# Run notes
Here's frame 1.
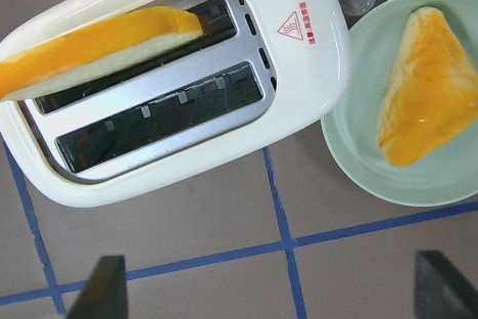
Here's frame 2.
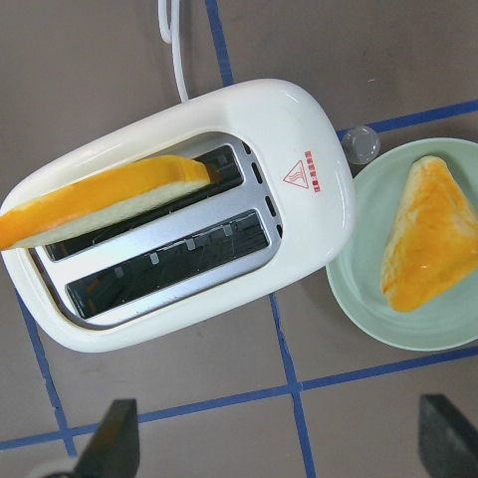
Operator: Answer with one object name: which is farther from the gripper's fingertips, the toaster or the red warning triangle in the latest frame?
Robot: the toaster
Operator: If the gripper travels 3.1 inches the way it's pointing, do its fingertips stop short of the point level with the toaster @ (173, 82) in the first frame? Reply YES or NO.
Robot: YES
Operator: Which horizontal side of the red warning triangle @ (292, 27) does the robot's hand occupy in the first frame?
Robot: left
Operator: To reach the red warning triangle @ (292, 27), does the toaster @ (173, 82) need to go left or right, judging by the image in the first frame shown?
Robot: right
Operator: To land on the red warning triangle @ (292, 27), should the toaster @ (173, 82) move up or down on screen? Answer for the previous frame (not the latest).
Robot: up
